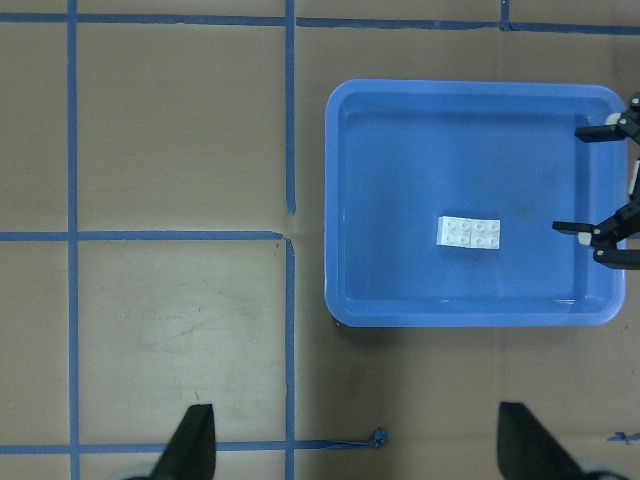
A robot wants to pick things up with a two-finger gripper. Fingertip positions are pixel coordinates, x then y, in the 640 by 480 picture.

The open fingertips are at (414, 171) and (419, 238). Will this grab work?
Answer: No

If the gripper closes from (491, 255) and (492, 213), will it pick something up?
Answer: Yes

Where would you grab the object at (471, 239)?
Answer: [[463, 255], [466, 210]]

